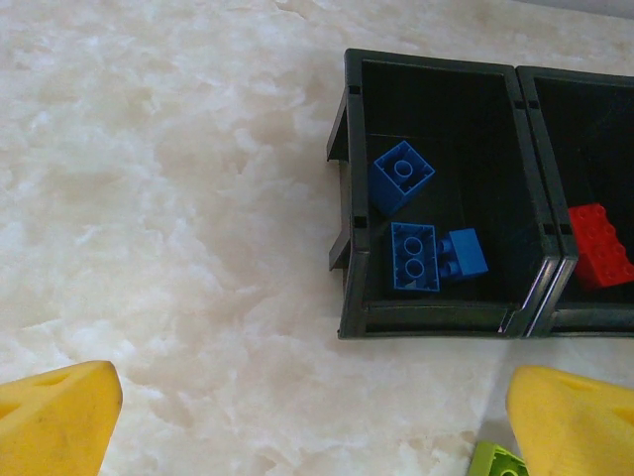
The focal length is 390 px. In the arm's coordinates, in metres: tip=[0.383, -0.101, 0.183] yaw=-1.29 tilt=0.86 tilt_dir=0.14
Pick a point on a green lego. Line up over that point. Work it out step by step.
Green lego: at (491, 460)
Where the gripper would land: (268, 395)
Offset right in the image ~ 0.132 m
Offset up in the image ~ -0.035 m
Image right, in the arm's axes = (cos(yaw), sin(yaw)) = (cos(-1.29), sin(-1.29)) = (0.277, -0.961)
Image up, in the arm's axes = (-sin(yaw), cos(yaw)) = (0.961, 0.277)
Move = offset right * image right + offset up * image up = 0.132 * (0.277, -0.961) + (-0.035) * (0.961, 0.277) = (0.003, -0.137) m
Goal = tip + move = (0.383, -0.101) + (0.003, -0.137) = (0.386, -0.238) m
Distance to move = sqrt(0.003**2 + (-0.137)**2) = 0.137 m
Already lined up (within 0.02 m)? 0.137 >= 0.02, so no
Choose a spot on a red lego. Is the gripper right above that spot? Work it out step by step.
Red lego: at (604, 267)
Where the gripper would land: (268, 395)
Offset right in the image ~ 0.241 m
Offset up in the image ~ 0.090 m
Image right, in the arm's axes = (cos(yaw), sin(yaw)) = (cos(-1.29), sin(-1.29)) = (0.277, -0.961)
Image up, in the arm's axes = (-sin(yaw), cos(yaw)) = (0.961, 0.277)
Move = offset right * image right + offset up * image up = 0.241 * (0.277, -0.961) + 0.090 * (0.961, 0.277) = (0.153, -0.207) m
Goal = tip + move = (0.383, -0.101) + (0.153, -0.207) = (0.536, -0.308) m
Distance to move = sqrt(0.153**2 + (-0.207)**2) = 0.257 m
Lined up (within 0.02 m)? 0.257 >= 0.02, so no
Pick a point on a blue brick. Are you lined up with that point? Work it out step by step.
Blue brick: at (412, 250)
Where the gripper would land: (268, 395)
Offset right in the image ~ 0.096 m
Offset up in the image ~ 0.097 m
Image right, in the arm's axes = (cos(yaw), sin(yaw)) = (cos(-1.29), sin(-1.29)) = (0.277, -0.961)
Image up, in the arm's axes = (-sin(yaw), cos(yaw)) = (0.961, 0.277)
Move = offset right * image right + offset up * image up = 0.096 * (0.277, -0.961) + 0.097 * (0.961, 0.277) = (0.120, -0.065) m
Goal = tip + move = (0.383, -0.101) + (0.120, -0.065) = (0.503, -0.166) m
Distance to move = sqrt(0.120**2 + (-0.065)**2) = 0.136 m
Lined up (within 0.02 m)? 0.136 >= 0.02, so no
